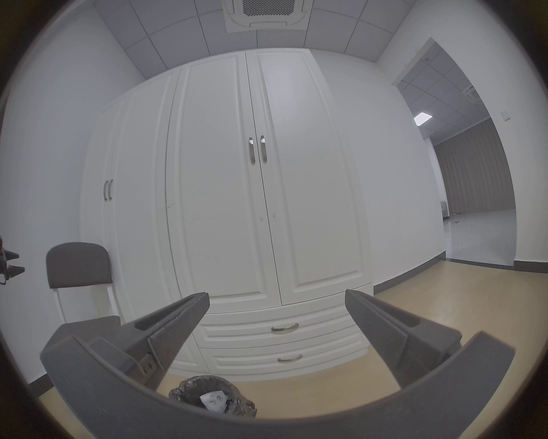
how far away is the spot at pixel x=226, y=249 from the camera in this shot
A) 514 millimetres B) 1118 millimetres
A
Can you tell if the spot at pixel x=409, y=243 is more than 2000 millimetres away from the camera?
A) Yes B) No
B
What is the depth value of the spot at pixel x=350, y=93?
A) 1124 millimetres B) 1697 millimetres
A
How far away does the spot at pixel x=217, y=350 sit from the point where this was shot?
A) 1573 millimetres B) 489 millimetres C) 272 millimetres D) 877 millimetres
B
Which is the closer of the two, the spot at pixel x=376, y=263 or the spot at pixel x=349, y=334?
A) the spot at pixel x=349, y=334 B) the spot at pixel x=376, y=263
A
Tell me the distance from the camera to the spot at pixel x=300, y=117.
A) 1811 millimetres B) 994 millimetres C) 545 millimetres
C
